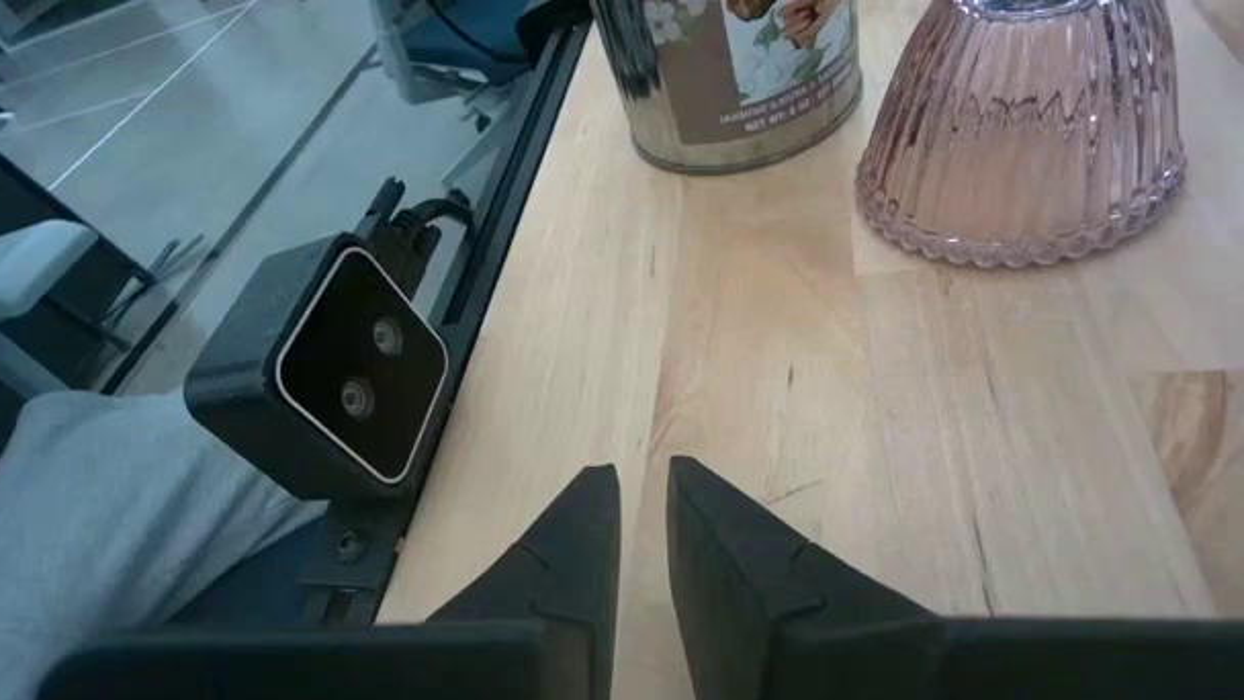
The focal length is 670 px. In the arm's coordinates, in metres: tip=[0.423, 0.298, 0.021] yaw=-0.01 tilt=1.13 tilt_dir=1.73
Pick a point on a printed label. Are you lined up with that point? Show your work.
Printed label: pixel (756, 54)
Where the gripper would land if lowered straight down: (689, 568)
Error right in the image: about 0.041 m
Error up in the image: about 0.125 m
Image right, in the arm's axes = (cos(yaw), sin(yaw)) = (cos(-0.01), sin(-0.01)) = (1.000, -0.010)
Image up, in the arm's axes = (-sin(yaw), cos(yaw)) = (0.010, 1.000)
Move = error right * image right + error up * image up = 0.041 * (1.000, -0.010) + 0.125 * (0.010, 1.000) = (0.042, 0.125) m
New position = tip + move = (0.423, 0.298) + (0.042, 0.125) = (0.465, 0.423) m
Distance to move = sqrt(0.042^2 + 0.125^2) = 0.132 m
Lined up (within 0.02 m)? 0.132 >= 0.02, so no
